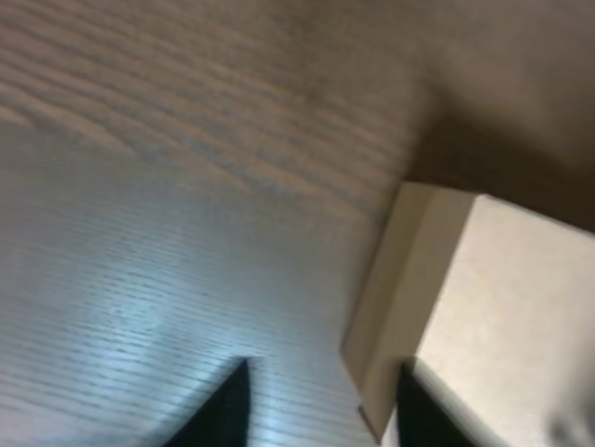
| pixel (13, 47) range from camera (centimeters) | 25.1 |
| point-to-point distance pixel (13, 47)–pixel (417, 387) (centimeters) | 28.5 |
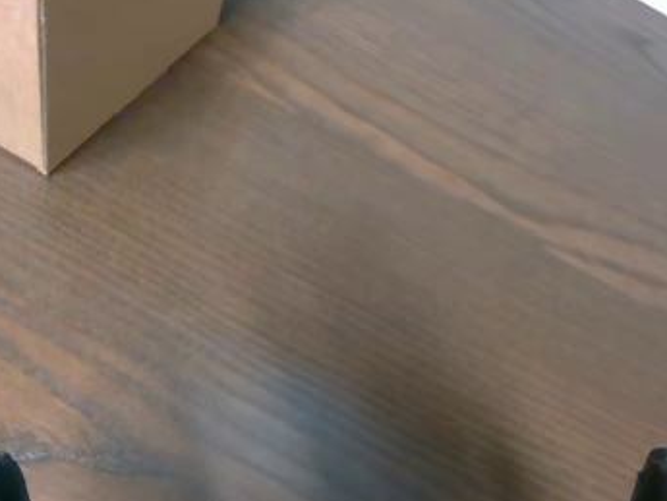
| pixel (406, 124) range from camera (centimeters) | 33.4 |
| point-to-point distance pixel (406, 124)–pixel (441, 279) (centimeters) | 9.7 |
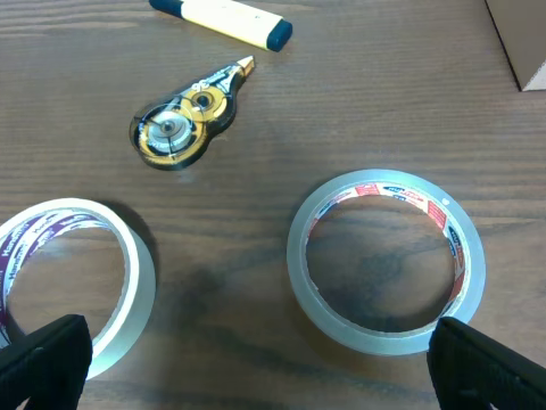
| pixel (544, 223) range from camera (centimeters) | 19.6 |
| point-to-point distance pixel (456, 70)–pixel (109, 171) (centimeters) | 23.1 |
